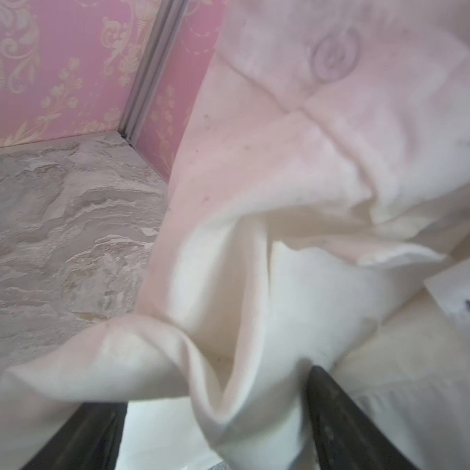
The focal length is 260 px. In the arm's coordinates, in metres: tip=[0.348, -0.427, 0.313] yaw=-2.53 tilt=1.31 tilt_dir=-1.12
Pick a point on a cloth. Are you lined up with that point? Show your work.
Cloth: at (333, 163)
Spot straight below the gripper: below the image
Gap right in the image ≈ -0.008 m
Gap up in the image ≈ 0.027 m
Image right, in the arm's axes = (cos(yaw), sin(yaw)) = (cos(-2.53), sin(-2.53)) = (-0.819, -0.574)
Image up, in the arm's axes = (-sin(yaw), cos(yaw)) = (0.574, -0.819)
Move = gap right * image right + gap up * image up = -0.008 * (-0.819, -0.574) + 0.027 * (0.574, -0.819) = (0.022, -0.018) m
New position = tip + move = (0.348, -0.427) + (0.022, -0.018) = (0.370, -0.445) m
Distance to move = sqrt(0.022^2 + (-0.018)^2) = 0.028 m
Lined up (within 0.02 m)? 0.028 >= 0.02, so no
